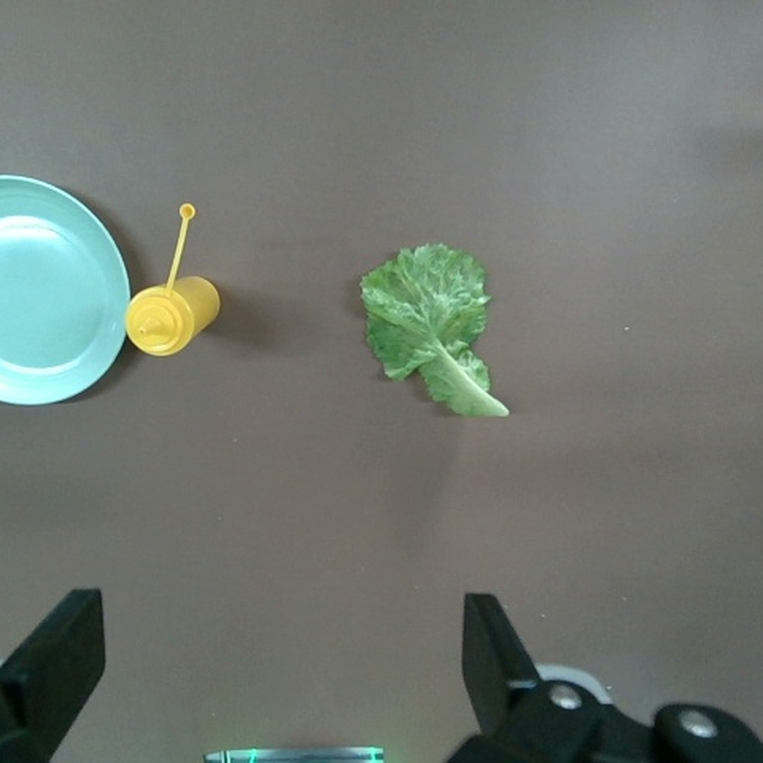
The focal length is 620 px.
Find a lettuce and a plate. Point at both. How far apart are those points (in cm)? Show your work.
Lettuce: at (423, 298), depth ≈ 54.6 cm
Plate: at (16, 293), depth ≈ 55.3 cm
Difference in the image plane ≈ 36.6 cm
Depth difference = 55.3 - 54.6 = 0.7 cm
Total distance = sqrt(difference in the image plane^2 + depth difference^2) = sqrt(36.6^2 + 0.7^2) = 36.6 cm
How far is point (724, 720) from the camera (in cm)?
9.5
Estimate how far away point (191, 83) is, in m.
0.519
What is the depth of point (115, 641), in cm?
64.2
